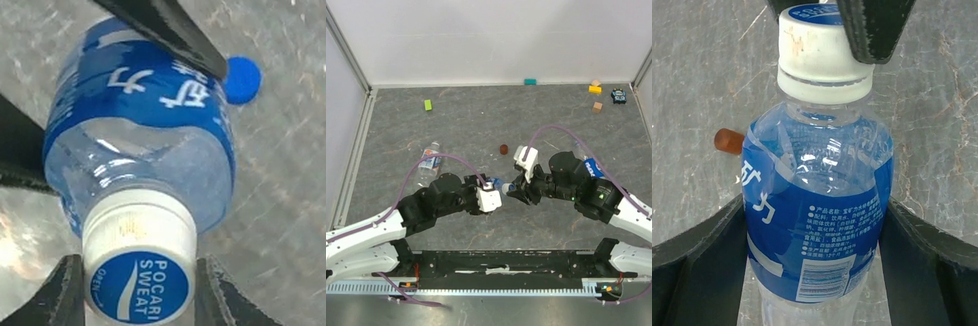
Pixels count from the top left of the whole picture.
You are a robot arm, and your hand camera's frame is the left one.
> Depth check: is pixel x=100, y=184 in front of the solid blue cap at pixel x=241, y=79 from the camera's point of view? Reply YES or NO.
YES
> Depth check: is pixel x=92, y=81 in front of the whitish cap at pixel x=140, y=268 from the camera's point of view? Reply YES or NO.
NO
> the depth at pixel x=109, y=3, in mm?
It's roughly 159 mm from the lens.
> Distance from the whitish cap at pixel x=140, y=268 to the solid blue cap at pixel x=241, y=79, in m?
They're about 0.261 m apart.
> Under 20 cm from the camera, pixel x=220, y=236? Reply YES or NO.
NO
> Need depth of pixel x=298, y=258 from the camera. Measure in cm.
Approximately 35.7 cm.
